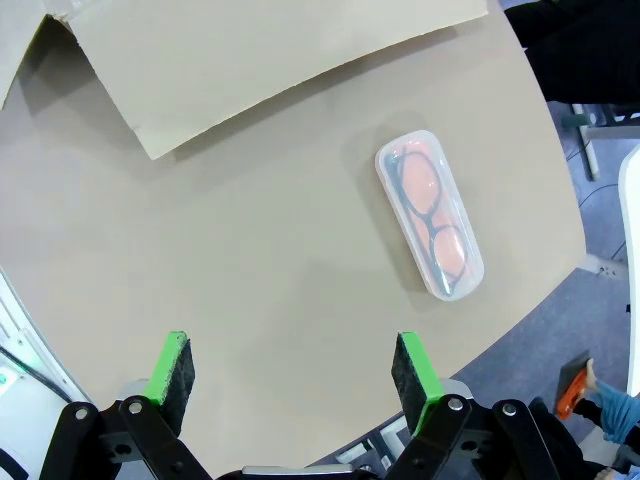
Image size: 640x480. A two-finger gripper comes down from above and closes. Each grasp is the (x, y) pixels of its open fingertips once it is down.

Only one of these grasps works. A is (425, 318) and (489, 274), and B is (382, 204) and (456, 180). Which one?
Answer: B

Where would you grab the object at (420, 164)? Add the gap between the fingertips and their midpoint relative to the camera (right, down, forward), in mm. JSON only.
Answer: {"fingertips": [[405, 257], [465, 203]], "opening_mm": 84, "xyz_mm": [113, -17, 339]}

